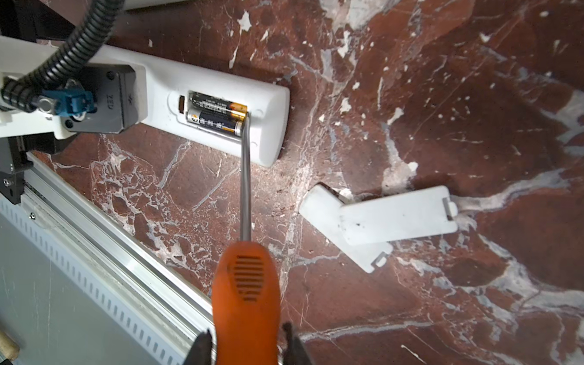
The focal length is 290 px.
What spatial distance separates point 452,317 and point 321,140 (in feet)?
0.433

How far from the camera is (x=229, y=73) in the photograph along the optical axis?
0.201 metres

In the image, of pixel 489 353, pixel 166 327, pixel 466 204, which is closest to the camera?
pixel 466 204

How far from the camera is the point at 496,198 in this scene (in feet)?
0.578

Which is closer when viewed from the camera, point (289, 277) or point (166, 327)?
point (289, 277)

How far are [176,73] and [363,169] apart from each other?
138mm

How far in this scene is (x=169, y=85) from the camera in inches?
7.68

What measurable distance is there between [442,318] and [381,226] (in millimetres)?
72

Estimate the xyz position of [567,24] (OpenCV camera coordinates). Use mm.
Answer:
(117, -64, 148)

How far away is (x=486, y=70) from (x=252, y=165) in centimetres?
14.1

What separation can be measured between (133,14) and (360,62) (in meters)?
0.175

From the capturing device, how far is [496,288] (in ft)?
0.623

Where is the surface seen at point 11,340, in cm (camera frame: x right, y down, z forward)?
(-53.7, 28.4, 48.3)

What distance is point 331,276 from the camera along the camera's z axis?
0.222 meters

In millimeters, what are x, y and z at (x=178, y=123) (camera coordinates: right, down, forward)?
(-83, -40, 202)

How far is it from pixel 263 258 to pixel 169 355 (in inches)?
11.78

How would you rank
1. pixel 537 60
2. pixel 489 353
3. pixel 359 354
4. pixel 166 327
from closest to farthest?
1. pixel 537 60
2. pixel 489 353
3. pixel 359 354
4. pixel 166 327

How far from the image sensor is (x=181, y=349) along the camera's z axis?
0.304 meters

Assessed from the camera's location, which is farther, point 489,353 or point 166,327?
point 166,327

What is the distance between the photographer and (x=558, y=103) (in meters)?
0.157

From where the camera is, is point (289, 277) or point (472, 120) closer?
point (472, 120)

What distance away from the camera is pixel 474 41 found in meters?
0.159

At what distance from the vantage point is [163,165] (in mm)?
244
